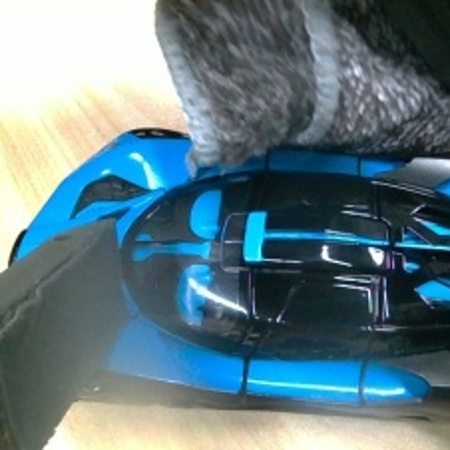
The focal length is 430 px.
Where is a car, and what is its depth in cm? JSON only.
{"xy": [335, 273], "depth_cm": 9.0}
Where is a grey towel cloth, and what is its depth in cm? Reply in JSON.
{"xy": [341, 92], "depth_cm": 9.4}
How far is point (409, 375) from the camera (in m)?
0.087
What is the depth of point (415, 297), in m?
0.089
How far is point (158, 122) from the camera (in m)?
0.148
